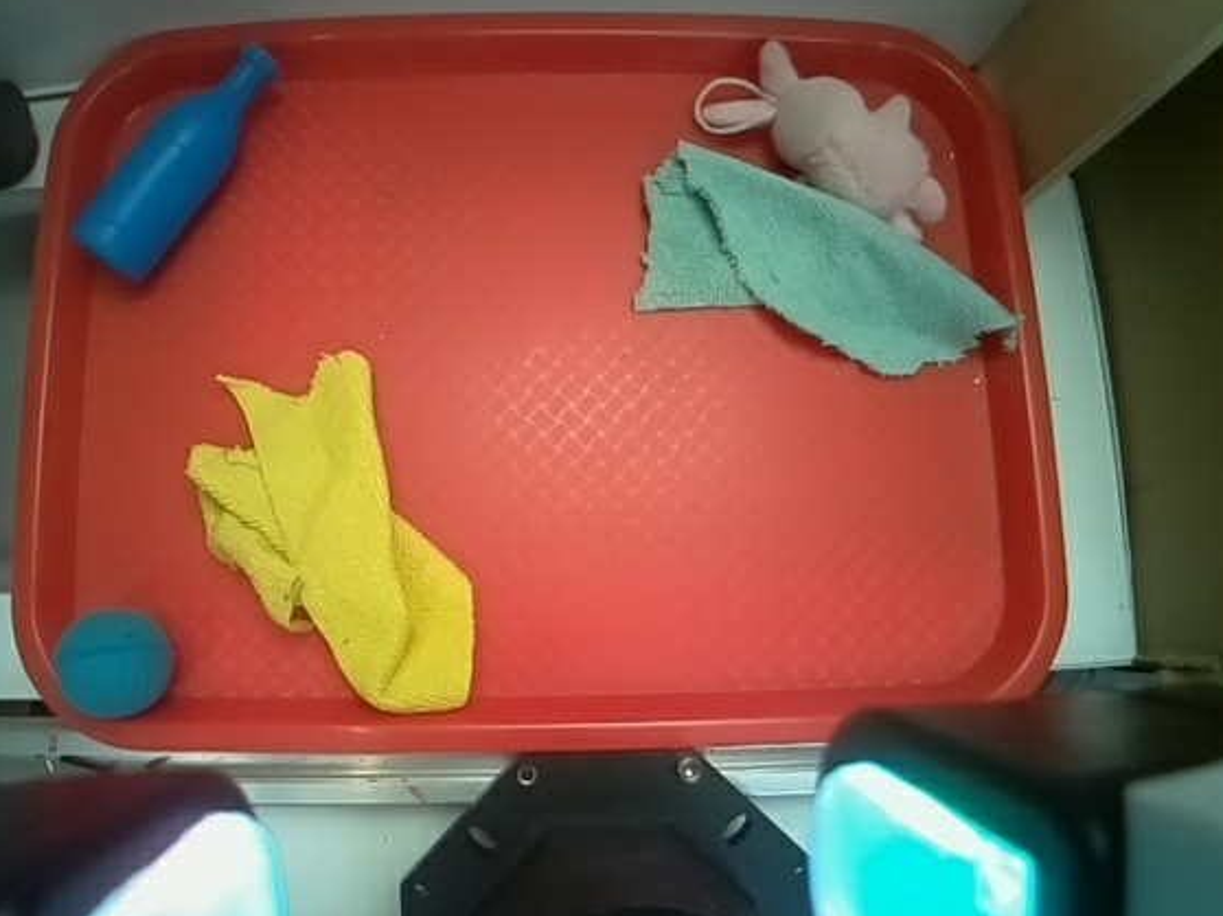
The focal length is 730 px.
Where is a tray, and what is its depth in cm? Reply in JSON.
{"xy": [610, 537], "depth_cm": 29.5}
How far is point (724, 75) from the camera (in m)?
0.31
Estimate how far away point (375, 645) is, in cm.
25.9
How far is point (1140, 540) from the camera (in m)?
0.30
